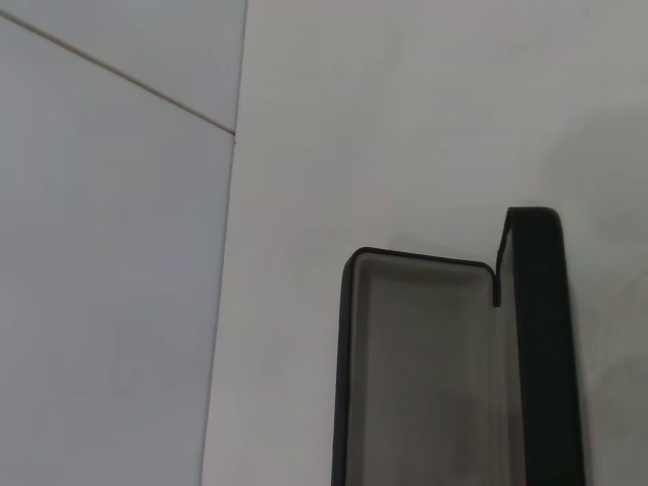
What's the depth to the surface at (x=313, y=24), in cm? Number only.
42.2
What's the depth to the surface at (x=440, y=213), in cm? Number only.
29.6
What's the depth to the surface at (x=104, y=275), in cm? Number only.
33.4
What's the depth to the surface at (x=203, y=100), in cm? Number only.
41.2
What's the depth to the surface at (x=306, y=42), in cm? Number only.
42.1
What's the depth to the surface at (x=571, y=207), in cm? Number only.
25.1
